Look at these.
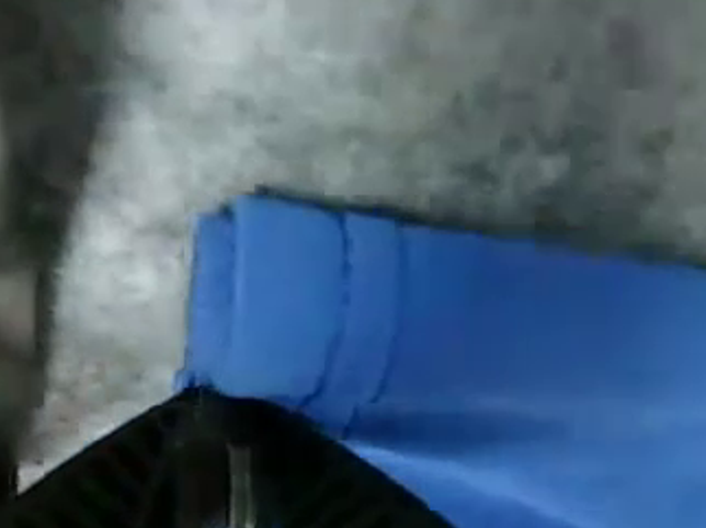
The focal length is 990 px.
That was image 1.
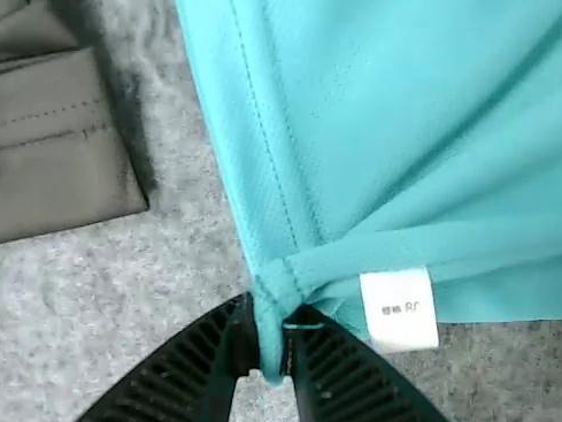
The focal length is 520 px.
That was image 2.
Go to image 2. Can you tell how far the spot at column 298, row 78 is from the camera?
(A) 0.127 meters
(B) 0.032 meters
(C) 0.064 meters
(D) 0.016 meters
A

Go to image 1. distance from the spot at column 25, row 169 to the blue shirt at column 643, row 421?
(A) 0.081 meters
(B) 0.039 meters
A

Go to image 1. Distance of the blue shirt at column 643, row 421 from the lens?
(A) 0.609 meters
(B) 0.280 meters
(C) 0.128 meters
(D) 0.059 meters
C

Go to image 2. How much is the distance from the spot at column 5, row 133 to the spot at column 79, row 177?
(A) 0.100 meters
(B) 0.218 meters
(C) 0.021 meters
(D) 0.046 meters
C

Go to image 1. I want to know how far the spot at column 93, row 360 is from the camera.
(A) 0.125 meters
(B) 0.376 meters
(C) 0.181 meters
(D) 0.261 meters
A

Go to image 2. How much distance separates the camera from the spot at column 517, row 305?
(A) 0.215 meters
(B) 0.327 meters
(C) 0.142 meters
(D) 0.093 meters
C

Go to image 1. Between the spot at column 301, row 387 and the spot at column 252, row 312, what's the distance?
0.012 meters

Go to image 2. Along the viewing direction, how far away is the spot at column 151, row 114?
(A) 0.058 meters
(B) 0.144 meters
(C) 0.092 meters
B

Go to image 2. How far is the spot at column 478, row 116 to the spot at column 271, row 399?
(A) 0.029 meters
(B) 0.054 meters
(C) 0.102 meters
C

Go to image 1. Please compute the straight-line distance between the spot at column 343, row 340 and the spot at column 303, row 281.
0.009 meters

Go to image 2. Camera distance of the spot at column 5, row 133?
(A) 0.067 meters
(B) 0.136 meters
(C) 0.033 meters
B

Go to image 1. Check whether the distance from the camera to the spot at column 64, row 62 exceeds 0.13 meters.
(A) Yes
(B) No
B

